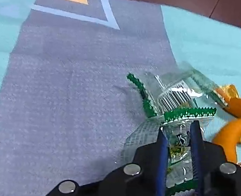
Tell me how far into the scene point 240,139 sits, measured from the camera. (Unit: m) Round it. 0.15
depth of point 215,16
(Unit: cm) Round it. 70
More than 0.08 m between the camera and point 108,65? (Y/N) Y
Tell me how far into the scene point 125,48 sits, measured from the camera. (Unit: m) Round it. 0.21
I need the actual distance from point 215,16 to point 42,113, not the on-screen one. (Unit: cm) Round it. 76
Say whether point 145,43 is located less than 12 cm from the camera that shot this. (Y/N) N
